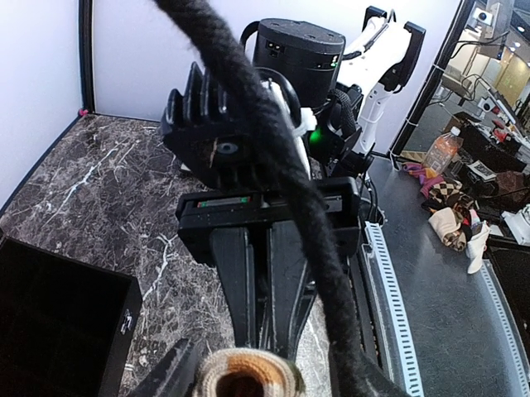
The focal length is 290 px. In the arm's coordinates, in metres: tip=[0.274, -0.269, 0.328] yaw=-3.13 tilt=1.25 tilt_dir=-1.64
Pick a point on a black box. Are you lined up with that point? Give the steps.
Black box: pixel (69, 312)
Going straight down, the gripper lands at: (265, 350)
Offset right in the picture ≈ -0.204 m
Offset up in the picture ≈ 0.088 m
Picture right, in the arm's axes = (cos(yaw), sin(yaw)) = (cos(-3.13), sin(-3.13)) = (-1.000, -0.012)
Picture up, in the arm's axes = (-sin(yaw), cos(yaw)) = (0.012, -1.000)
Move = offset right · picture right + offset up · picture up = -0.204 · (-1.000, -0.012) + 0.088 · (0.012, -1.000) = (0.205, -0.086) m
Goal = tip + move = (0.274, -0.269) + (0.205, -0.086) = (0.479, -0.355) m
Distance to move = √(0.205² + (-0.086)²) = 0.222 m
Lined up (within 0.02 m)? 0.222 ≥ 0.02, so no
